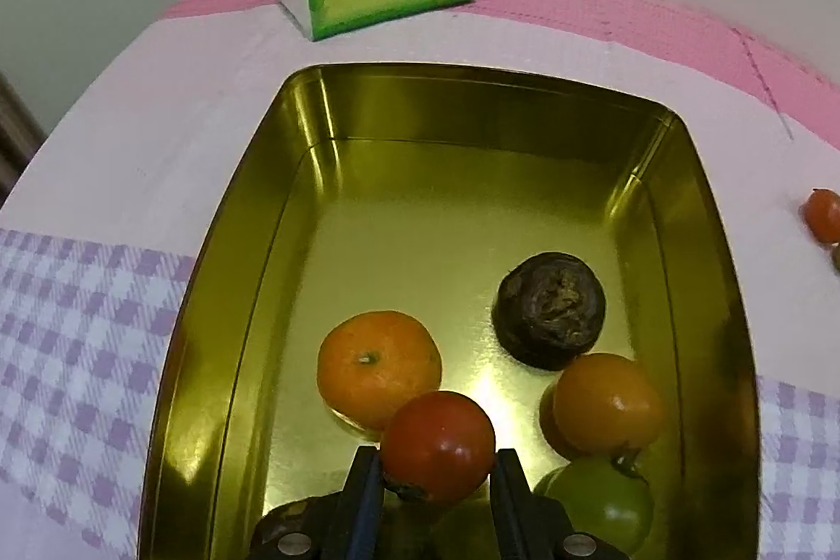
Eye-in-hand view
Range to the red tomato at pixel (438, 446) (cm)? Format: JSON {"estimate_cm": 11.2}
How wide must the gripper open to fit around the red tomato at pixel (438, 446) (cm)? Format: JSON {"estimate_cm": 3.0}
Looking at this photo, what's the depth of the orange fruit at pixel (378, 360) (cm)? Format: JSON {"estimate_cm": 13.1}
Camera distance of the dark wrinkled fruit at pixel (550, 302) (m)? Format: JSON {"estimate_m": 0.148}
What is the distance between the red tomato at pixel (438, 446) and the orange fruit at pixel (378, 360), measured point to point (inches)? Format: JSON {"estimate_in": 1.3}
